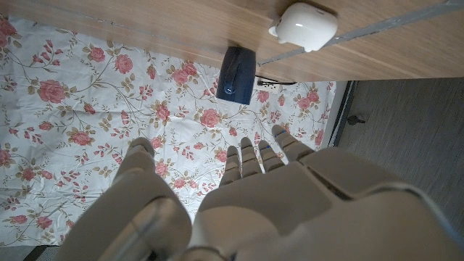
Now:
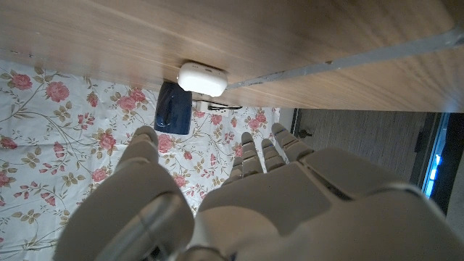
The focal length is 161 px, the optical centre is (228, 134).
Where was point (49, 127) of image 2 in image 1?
[117, 97]
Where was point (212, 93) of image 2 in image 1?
[312, 45]
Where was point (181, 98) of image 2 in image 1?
[248, 65]
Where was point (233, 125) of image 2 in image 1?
[281, 104]
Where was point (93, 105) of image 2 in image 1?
[152, 77]
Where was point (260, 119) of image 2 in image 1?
[312, 99]
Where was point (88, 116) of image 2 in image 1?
[147, 88]
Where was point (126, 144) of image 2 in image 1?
[178, 116]
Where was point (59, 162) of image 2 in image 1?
[125, 128]
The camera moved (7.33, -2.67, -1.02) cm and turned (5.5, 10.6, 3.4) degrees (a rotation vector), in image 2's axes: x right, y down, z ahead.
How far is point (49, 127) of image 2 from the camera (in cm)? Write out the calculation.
Match in image 1: (117, 97)
Lens distortion: small
Corrected for the turn = (117, 97) rotated by (-5.5, -10.6, -3.4) degrees = (67, 117)
Disparity in x = 67 - 49 = 18 px
Pixels from centre = 67 - 228 = -161 px
Depth = (focal length * move right - pixels from centre * move ahead) / disparity = (161 * 7.33 - (-161) * (-1.02)) / 18 = (1180.13 - 164.22) / 18 = 1015.91 / 18 = 56.4 cm
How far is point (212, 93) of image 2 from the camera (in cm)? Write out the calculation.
Match in image 1: (312, 45)
Lens distortion: small, but non-square pixels can throw off triangulation
Depth: about 20.7 cm
